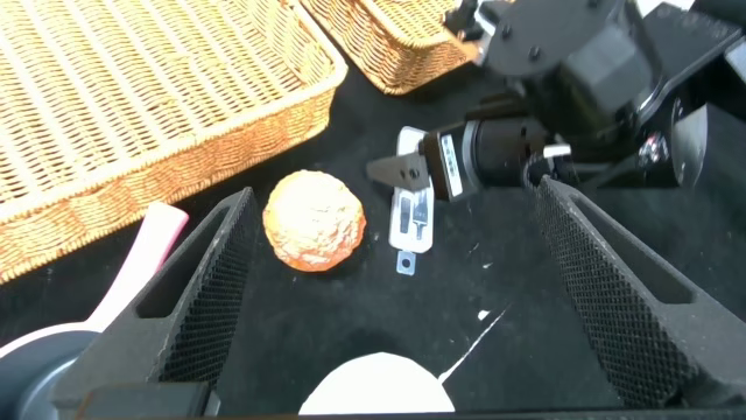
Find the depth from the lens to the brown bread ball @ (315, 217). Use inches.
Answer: 10.1 in.
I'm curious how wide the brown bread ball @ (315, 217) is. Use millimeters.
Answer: 73 mm.
